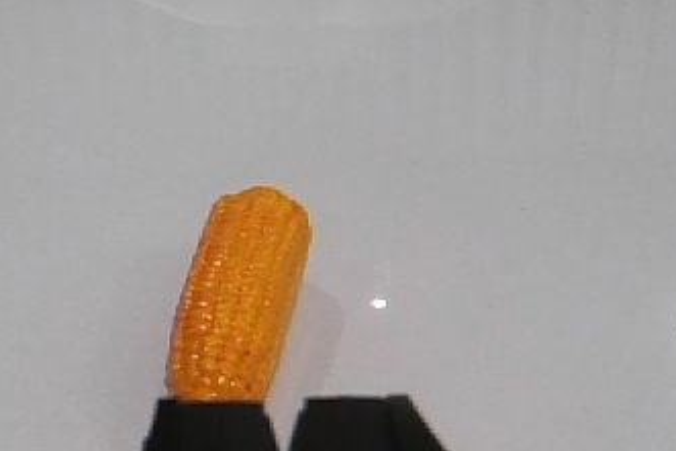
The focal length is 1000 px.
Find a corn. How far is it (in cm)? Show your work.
Location: (246, 272)
Endpoints: (187, 281), (291, 311)
Span in the image = √((291 − 187)² + (311 − 281)²) = 108 px
Actual span ≈ 4.2 cm
Distance = focal length × actual span / span in the image = 1000 × 4.2 / 108 = 38.9 cm
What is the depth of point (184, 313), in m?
0.372
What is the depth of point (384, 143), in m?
0.567
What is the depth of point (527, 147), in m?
0.552
